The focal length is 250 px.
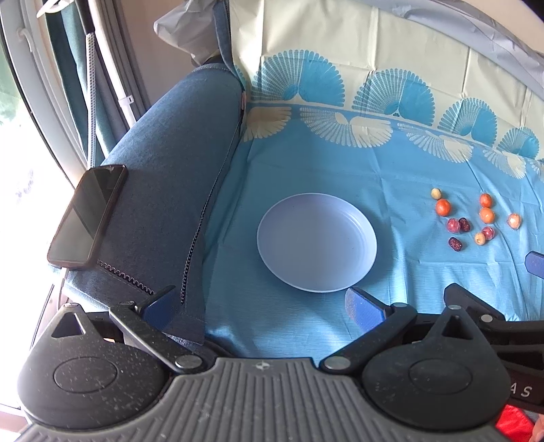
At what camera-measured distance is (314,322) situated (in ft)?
1.098

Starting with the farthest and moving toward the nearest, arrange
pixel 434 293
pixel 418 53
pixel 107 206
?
pixel 418 53, pixel 434 293, pixel 107 206

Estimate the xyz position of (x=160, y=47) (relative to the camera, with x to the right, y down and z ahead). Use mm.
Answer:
(-397, -680, 723)

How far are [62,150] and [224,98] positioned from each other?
2.503 feet

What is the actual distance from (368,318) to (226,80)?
647mm

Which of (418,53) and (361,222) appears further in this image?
(418,53)

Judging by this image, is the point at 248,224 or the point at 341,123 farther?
the point at 341,123

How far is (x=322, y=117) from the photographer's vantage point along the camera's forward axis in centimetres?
64.7

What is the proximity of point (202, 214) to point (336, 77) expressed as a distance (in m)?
0.516

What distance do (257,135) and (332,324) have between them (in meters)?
0.485

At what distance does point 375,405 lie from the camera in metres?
0.043

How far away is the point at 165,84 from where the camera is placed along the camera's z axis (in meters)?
0.842

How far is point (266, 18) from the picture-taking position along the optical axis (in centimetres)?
49.6

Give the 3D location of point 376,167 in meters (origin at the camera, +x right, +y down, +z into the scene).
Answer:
(0.255, -0.138, 0.533)

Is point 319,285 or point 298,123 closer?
point 319,285

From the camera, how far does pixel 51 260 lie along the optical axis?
21.3cm

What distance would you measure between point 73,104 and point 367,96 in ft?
3.096

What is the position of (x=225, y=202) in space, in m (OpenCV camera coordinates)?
(-0.075, -0.046, 0.479)

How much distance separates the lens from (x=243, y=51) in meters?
0.565

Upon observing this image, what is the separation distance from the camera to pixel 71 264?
21.5 centimetres

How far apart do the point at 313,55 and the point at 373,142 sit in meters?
0.283

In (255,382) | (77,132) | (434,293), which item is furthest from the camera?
(77,132)

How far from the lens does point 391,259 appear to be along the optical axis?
1.265ft
